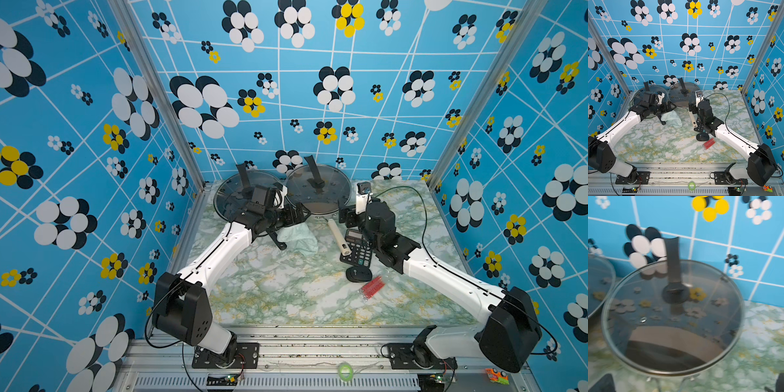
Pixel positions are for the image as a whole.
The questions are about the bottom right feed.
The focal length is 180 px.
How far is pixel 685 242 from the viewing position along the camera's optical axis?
47.7cm

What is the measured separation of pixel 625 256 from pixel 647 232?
112mm

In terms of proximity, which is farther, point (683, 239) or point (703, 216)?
point (683, 239)

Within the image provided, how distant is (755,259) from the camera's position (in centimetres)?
46.4

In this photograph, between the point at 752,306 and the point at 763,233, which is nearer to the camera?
the point at 763,233

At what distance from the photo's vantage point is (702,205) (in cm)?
41.0

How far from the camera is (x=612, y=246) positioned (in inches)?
21.04

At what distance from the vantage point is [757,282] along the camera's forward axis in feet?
1.654

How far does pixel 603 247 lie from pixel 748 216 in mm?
416

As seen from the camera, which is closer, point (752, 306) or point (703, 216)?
point (703, 216)

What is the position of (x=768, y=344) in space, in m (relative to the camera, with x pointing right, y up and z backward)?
(0.208, -0.117, -0.460)

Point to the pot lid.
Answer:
[673, 318]

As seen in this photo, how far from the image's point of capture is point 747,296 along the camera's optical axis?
21.30 inches

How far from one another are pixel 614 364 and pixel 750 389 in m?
0.292

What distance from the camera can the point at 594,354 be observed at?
426mm

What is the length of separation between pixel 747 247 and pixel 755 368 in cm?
26.8

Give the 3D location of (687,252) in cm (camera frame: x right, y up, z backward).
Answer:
(0.6, 10.8, -49.5)

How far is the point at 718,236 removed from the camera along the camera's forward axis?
448 millimetres
